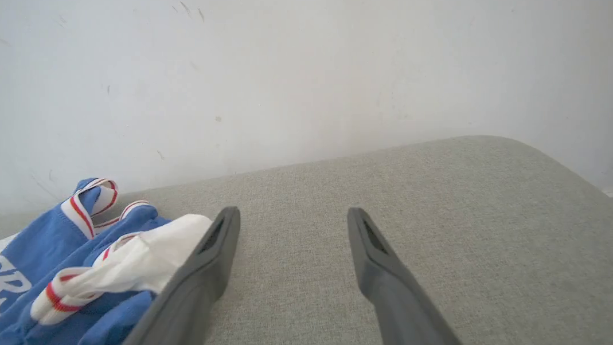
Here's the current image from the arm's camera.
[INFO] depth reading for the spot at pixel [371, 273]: 0.082m
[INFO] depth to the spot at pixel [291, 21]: 0.397m
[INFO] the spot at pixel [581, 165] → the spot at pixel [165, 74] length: 0.805m
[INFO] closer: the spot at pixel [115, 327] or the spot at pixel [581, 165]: the spot at pixel [115, 327]
